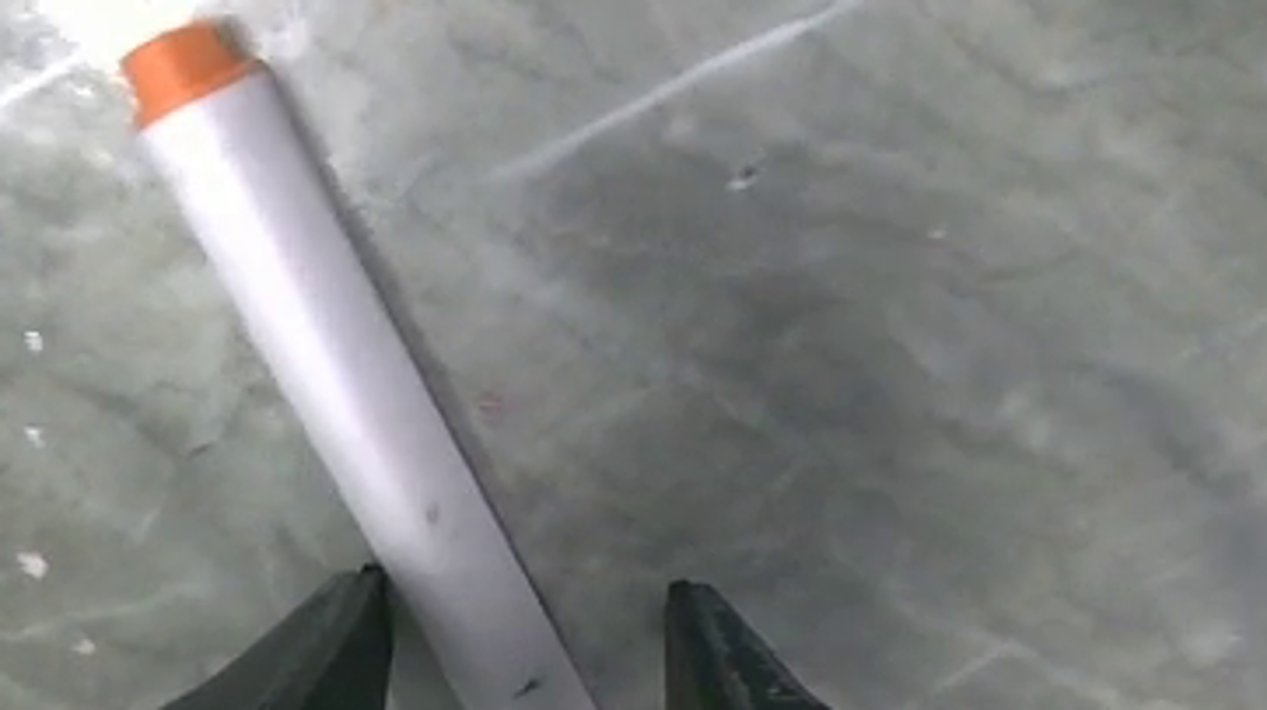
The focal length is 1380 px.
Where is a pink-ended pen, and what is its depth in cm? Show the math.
Location: (215, 120)
Endpoints: (374, 558), (486, 500)
Size in the image = sqrt((486 - 374)**2 + (558 - 500)**2) = 126 px
Physical size ~ 1.3 cm
Depth = focal length * physical size / size in the image = 1380 * 1.3 / 126 = 14.2 cm
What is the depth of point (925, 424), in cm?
14.5
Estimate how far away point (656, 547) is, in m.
0.150
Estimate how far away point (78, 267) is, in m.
0.141
